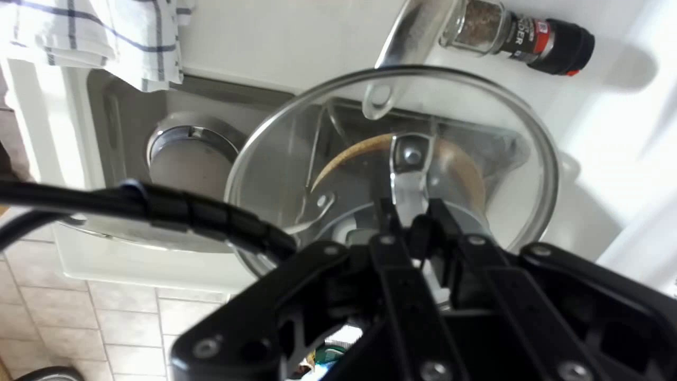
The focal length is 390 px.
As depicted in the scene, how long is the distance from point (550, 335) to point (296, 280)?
6.0 centimetres

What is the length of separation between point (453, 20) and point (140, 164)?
34.6 centimetres

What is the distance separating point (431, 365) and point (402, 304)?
0.74 inches

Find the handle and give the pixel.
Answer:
(410,187)

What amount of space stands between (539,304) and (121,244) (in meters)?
0.50

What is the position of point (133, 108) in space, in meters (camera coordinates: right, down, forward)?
(-0.209, -0.084, 0.392)

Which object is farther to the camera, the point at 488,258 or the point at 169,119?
the point at 169,119

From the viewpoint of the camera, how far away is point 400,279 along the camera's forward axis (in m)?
0.10

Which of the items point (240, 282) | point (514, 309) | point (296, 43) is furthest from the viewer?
point (240, 282)

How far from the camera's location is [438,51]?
1.167 ft

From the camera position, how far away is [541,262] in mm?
112

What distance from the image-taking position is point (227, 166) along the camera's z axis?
1.346ft

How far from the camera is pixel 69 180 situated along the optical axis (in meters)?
0.42

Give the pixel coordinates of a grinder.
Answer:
(521,39)

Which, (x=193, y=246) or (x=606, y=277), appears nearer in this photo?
(x=606, y=277)

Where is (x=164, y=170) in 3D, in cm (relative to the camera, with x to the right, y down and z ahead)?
(-18.2, -2.2, 40.2)

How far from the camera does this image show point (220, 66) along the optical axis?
0.37 metres

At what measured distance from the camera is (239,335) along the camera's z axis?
3.33 inches

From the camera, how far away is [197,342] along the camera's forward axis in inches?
3.25
